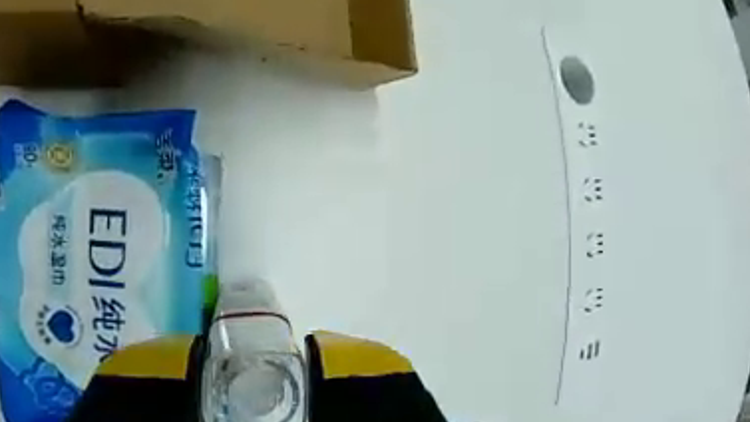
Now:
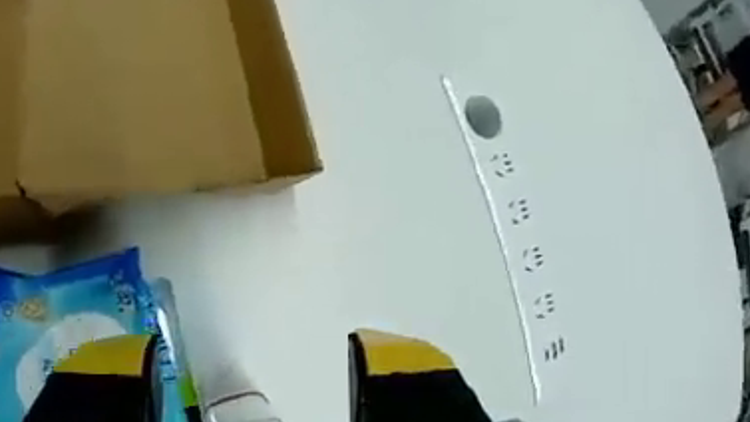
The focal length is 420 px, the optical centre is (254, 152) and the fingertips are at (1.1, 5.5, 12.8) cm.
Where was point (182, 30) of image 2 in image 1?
out of view
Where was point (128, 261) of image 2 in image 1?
[180, 122]
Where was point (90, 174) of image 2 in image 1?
[162, 4]
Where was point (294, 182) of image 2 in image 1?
[379, 81]
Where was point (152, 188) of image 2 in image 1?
[227, 38]
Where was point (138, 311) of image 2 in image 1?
[179, 179]
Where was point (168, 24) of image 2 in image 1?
out of view
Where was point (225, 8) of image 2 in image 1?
out of view
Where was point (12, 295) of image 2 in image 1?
[39, 137]
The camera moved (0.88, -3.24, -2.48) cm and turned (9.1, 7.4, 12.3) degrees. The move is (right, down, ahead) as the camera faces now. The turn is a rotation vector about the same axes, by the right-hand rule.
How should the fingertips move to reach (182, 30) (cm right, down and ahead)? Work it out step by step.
Match in image 1: out of view, so can't triangulate
Depth ≈ 27.0 cm
Right of the camera ≈ -4.8 cm
Down from the camera ≈ -8.1 cm
Offset = (right, down, depth) - fingertips = (-4.8, -8.1, 27.0) - (1.1, 5.5, 12.8) = (-5.9, -13.6, 14.2) cm
Between the fingers? no
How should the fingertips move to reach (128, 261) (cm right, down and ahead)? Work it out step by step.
Match in image 1: (180, 122)
Lens distortion: too large to triangulate
Depth ≈ 21.0 cm
Right of the camera ≈ -6.7 cm
Down from the camera ≈ 5.8 cm
Offset = (right, down, depth) - fingertips = (-6.7, 5.8, 21.0) - (1.1, 5.5, 12.8) = (-7.8, 0.3, 8.2) cm
Between the fingers? no
